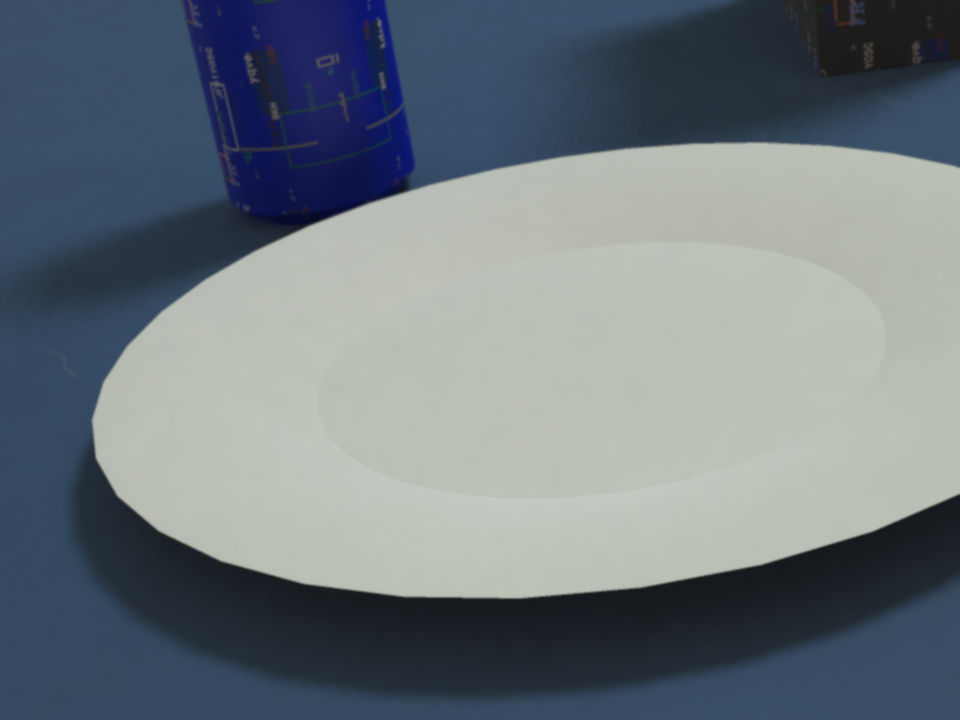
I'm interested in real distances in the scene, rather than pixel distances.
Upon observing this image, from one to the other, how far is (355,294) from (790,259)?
11.1cm

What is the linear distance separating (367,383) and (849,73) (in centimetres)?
25.5

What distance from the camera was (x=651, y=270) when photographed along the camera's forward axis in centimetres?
39.3

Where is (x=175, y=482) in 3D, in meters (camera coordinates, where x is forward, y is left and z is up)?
(0.309, 0.061, -0.025)

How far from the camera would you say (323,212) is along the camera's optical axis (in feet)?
1.555

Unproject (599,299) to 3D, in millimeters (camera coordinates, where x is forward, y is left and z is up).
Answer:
(382, -30, 15)

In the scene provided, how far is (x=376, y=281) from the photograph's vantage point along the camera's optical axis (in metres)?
0.406

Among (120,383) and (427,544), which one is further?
(120,383)

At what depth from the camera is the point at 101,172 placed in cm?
57.1

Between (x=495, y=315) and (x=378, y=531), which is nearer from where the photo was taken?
(x=378, y=531)

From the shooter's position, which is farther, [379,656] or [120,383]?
[120,383]

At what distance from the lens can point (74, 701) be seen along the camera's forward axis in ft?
0.885

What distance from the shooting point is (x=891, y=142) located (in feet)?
1.520

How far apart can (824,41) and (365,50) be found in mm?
167

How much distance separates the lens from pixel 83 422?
1.228ft

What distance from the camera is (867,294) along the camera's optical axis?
35.9 cm

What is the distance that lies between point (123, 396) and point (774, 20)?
1.186 ft
